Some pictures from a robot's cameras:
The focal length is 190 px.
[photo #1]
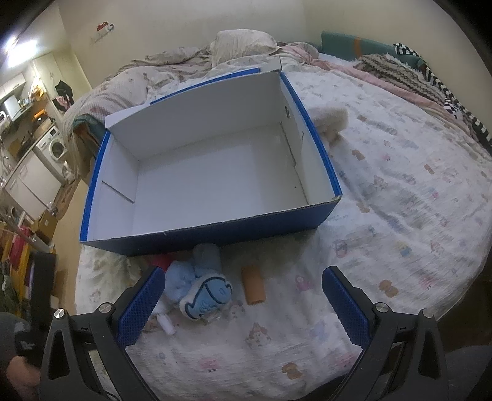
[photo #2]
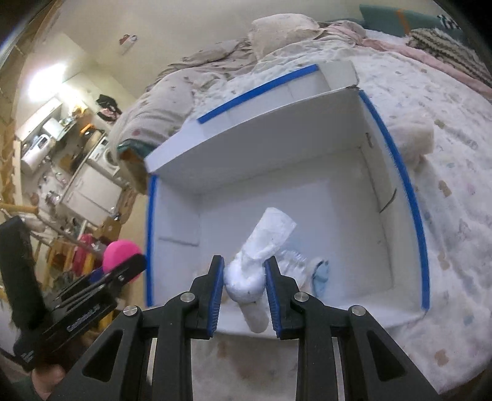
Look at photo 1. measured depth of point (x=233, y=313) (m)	0.212
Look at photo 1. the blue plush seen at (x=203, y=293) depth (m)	0.187
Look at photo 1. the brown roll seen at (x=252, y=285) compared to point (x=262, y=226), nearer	point (x=262, y=226)
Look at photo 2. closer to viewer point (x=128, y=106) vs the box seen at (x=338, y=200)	box seen at (x=338, y=200)
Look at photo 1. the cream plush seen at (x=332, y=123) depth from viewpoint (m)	0.297
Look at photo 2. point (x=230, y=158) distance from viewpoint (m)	0.277
